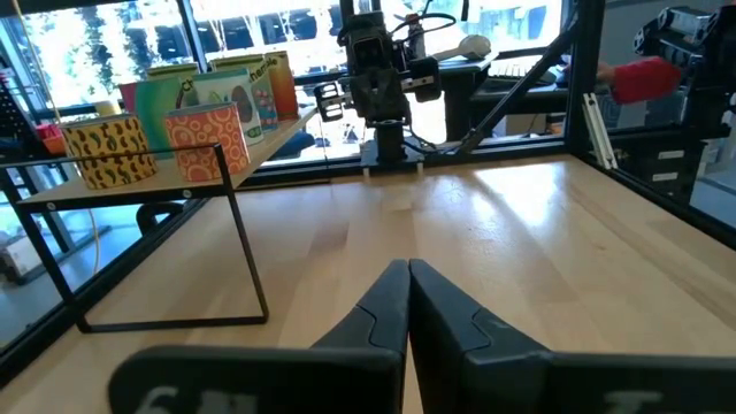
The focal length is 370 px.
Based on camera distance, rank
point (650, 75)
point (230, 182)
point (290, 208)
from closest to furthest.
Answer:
point (230, 182), point (290, 208), point (650, 75)

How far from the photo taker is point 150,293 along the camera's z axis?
0.442 m

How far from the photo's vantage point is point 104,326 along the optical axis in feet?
1.286

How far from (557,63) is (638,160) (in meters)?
0.255

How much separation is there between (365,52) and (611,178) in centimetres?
43.5

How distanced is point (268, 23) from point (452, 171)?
2.481 metres

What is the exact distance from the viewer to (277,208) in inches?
25.10

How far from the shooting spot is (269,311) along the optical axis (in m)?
0.388

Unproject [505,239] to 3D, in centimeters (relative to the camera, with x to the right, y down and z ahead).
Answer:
(16.5, 3.5, 45.8)

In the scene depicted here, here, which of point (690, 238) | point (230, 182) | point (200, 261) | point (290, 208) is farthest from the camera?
point (290, 208)

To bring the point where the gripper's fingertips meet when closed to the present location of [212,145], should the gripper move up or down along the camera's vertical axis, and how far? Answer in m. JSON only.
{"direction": "up", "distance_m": 0.073}

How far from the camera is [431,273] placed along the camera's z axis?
0.309 feet

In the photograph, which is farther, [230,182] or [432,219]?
[432,219]

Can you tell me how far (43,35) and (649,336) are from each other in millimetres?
3888

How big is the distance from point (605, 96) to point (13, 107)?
8.574 ft

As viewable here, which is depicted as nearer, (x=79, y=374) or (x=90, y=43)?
(x=79, y=374)

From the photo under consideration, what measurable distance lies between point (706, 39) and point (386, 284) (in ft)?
2.704

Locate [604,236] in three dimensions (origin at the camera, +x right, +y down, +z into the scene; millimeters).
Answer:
(277, 30, 439)

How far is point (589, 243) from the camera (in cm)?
42.8

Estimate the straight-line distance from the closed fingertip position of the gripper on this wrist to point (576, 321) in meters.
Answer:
0.281

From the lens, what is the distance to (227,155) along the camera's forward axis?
0.324m

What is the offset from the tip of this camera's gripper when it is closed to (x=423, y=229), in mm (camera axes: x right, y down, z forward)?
(61, 6, 399)

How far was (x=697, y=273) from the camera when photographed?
36.0cm

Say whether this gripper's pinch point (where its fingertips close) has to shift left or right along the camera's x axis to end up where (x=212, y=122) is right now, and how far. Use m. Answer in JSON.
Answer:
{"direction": "left", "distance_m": 0.144}

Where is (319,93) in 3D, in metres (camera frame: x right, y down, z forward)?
(-0.079, -0.177, 0.561)

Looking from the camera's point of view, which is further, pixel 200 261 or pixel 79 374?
pixel 200 261

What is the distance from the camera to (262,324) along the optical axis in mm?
368
